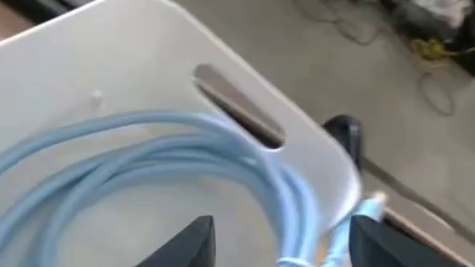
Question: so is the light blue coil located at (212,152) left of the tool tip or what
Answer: Yes.

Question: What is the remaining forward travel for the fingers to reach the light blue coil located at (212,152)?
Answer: Around 9.5 centimeters to go.

